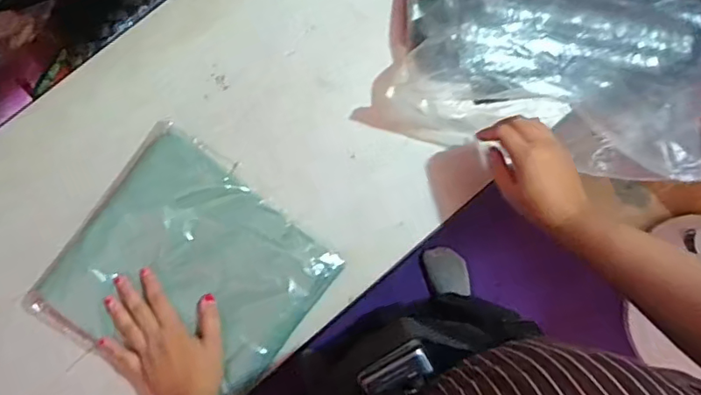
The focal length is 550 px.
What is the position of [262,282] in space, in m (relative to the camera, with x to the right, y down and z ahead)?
(-0.103, 0.097, 0.622)

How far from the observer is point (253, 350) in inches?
24.06

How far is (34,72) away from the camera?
105.6 cm

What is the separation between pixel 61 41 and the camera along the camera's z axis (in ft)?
3.519

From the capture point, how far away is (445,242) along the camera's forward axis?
52.92 inches

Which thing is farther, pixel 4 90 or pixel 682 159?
pixel 4 90

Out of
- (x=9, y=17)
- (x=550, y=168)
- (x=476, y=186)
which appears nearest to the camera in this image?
(x=550, y=168)

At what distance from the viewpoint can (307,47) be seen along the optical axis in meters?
0.684

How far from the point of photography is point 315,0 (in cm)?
69.2

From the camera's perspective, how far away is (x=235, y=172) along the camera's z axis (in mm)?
656

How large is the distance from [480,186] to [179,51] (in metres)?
0.417

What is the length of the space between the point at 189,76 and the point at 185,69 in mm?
11

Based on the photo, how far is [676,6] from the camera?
0.701 meters

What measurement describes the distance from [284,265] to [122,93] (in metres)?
0.313

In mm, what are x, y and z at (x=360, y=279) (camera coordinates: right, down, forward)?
(9, 96, 648)

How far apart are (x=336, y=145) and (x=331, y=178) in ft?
0.136

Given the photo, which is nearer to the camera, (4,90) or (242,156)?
(242,156)

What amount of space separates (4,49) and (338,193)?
2.666ft

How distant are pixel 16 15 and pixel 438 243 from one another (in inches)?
41.21

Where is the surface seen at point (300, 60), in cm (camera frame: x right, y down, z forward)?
(-6.5, -17.4, 68.3)

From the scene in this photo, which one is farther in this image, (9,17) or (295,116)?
(9,17)

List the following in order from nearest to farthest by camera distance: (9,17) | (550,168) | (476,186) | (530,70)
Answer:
(550,168) → (530,70) → (476,186) → (9,17)

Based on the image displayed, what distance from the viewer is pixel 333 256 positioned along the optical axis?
64.1 centimetres
